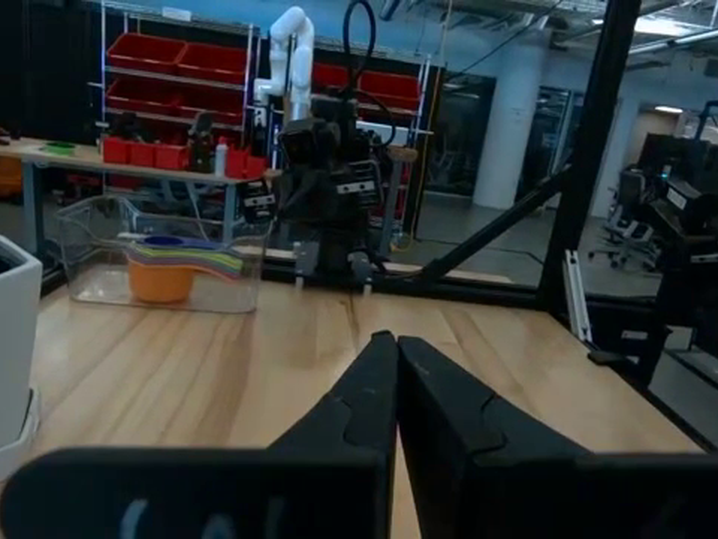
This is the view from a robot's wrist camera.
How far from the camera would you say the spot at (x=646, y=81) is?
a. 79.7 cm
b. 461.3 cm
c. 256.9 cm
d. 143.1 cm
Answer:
b. 461.3 cm
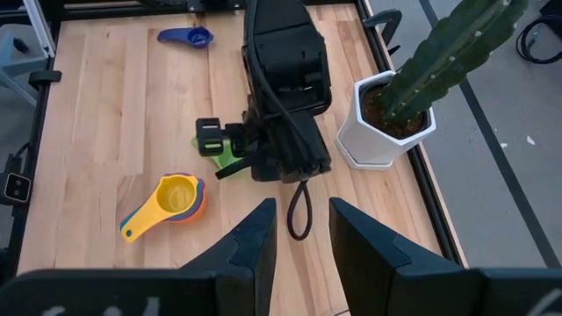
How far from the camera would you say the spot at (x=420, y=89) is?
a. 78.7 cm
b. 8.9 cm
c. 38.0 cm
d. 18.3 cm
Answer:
c. 38.0 cm
